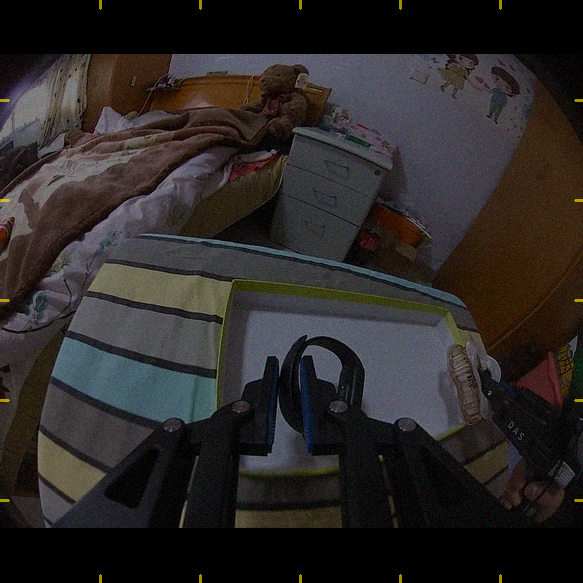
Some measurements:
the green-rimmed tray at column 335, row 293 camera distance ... 21 cm.
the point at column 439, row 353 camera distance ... 24 cm.
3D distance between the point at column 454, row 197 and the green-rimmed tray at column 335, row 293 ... 130 cm.
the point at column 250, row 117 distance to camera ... 73 cm.
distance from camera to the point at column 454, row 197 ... 91 cm.
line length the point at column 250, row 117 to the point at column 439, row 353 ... 108 cm.
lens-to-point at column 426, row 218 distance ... 108 cm.
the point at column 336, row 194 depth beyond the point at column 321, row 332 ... 59 cm.
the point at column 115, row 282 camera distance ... 19 cm.
